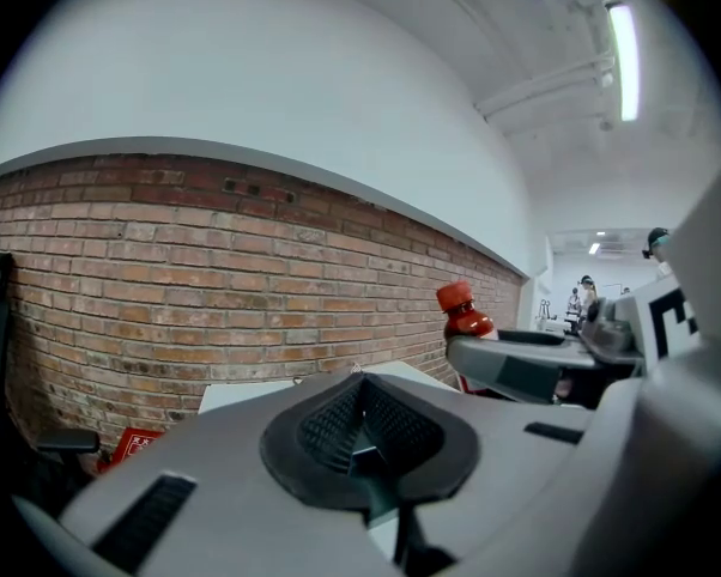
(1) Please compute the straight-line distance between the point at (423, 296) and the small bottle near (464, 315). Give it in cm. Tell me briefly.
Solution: roughly 81 cm
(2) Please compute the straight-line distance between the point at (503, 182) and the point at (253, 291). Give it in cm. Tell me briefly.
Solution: roughly 209 cm
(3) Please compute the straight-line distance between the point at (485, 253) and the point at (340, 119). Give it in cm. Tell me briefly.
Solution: roughly 125 cm
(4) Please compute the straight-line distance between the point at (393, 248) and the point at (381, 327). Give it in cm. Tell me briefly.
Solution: roughly 35 cm
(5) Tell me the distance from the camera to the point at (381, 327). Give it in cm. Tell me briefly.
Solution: 78 cm from the camera.
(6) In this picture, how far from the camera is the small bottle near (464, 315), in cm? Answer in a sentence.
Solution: I'd estimate 13 cm.
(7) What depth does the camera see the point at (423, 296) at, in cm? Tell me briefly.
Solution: 90 cm.
